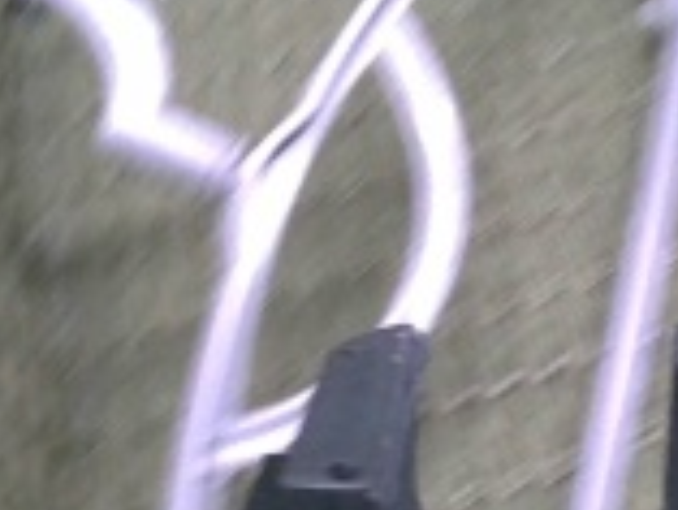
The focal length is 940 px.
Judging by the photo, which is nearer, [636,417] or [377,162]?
[636,417]

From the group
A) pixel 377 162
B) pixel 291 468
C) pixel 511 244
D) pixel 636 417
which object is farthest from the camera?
pixel 377 162

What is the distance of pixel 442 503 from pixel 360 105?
125 mm

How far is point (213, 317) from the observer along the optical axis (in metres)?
0.26

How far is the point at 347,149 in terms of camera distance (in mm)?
283

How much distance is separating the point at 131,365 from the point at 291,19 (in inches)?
4.92

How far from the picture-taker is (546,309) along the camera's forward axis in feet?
0.81

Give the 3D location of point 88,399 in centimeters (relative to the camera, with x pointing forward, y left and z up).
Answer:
(25.3, 6.5, -3.9)

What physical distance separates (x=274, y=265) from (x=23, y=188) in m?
0.08

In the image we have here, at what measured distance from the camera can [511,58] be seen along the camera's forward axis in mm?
291

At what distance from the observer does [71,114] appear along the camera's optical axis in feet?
1.00

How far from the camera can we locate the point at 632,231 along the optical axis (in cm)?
25.3

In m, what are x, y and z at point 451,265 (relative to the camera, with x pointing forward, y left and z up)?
(0.256, -0.031, -0.003)

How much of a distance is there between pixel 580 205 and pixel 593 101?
37 mm

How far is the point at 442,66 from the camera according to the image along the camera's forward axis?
0.962 ft

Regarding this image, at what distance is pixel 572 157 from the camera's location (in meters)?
0.27

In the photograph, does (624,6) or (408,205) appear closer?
(408,205)
